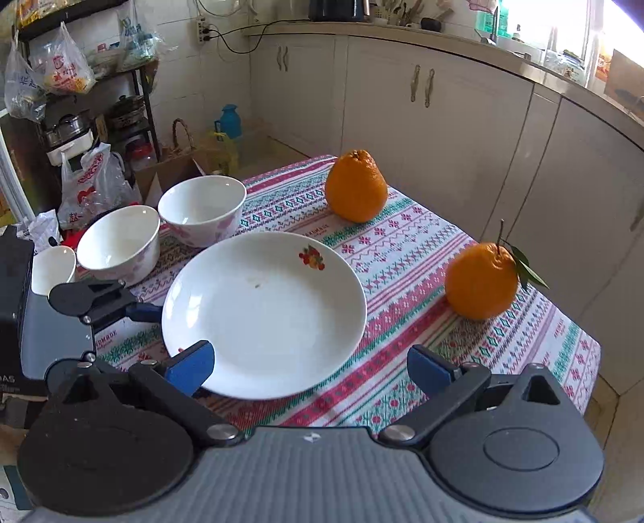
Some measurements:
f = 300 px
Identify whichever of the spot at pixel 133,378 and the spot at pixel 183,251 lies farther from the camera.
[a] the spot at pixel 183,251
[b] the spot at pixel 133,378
a
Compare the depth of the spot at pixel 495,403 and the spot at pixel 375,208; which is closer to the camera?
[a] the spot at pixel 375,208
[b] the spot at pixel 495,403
b
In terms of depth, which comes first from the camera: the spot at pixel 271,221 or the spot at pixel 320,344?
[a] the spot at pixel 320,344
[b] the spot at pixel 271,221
a
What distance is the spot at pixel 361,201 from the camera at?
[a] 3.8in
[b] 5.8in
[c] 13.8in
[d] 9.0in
c
